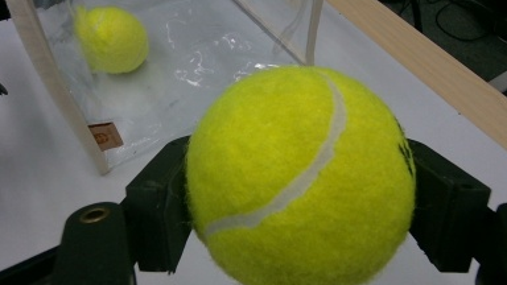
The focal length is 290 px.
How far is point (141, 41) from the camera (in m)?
0.293
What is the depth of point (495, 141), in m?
0.299
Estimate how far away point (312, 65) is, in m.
0.335
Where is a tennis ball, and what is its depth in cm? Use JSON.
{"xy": [301, 168], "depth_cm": 6.1}
